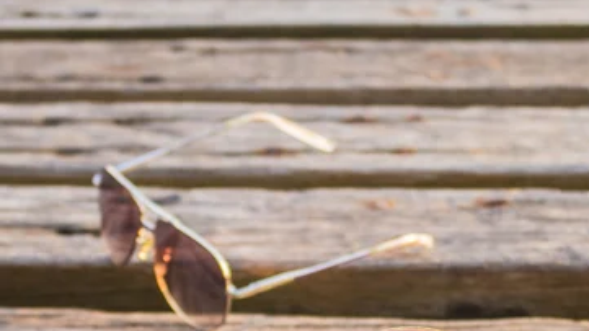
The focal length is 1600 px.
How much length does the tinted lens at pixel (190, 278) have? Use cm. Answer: 6.3 cm
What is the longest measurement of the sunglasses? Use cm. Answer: 17.1 cm
